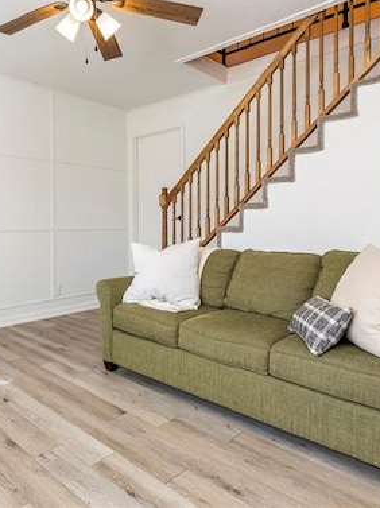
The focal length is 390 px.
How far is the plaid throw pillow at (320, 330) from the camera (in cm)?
178.6
